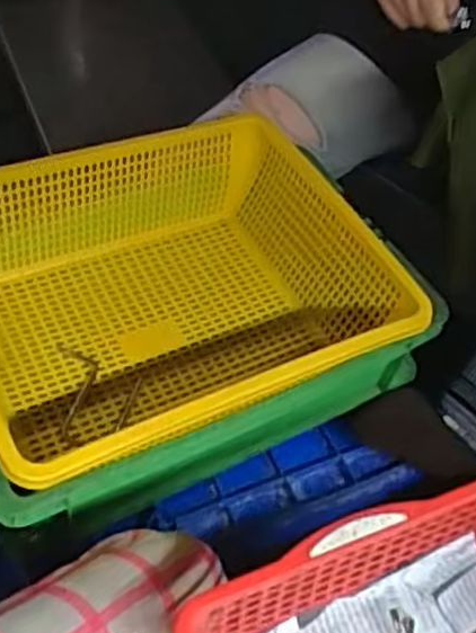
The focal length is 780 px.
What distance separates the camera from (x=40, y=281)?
0.767 m

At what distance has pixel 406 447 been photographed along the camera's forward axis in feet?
2.581

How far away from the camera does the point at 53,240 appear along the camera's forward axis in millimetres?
763

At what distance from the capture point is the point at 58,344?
72.8 centimetres

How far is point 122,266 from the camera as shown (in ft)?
2.630

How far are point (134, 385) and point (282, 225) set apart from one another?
0.771 ft

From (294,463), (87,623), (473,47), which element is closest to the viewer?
(87,623)

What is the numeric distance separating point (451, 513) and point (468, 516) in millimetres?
22

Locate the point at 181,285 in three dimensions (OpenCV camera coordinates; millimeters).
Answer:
(-60, -33, 810)

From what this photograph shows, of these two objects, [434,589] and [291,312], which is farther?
[291,312]

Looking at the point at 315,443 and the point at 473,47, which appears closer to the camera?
the point at 473,47

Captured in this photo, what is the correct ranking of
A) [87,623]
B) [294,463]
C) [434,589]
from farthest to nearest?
[294,463], [434,589], [87,623]

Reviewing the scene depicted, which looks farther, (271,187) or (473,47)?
(271,187)

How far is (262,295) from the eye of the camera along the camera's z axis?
81.0 cm

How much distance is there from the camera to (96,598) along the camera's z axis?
0.491 m

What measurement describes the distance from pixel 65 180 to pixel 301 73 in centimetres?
35.4

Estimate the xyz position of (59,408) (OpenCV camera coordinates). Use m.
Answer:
(-0.157, 0.080, 0.682)

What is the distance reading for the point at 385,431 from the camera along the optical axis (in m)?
0.788

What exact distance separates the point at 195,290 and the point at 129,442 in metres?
0.290

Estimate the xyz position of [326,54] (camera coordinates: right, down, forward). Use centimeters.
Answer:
(10.6, -31.4, 91.4)

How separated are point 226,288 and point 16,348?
226mm

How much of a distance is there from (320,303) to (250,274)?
8.5 cm

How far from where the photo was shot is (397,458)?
78.2cm
